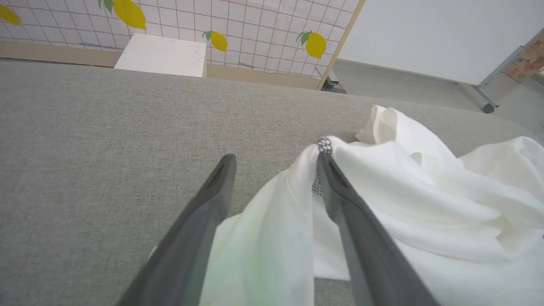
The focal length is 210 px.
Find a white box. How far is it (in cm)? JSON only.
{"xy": [162, 55], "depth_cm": 59.5}
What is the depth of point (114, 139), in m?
0.165
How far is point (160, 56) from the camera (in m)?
0.589
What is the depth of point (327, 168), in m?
0.095
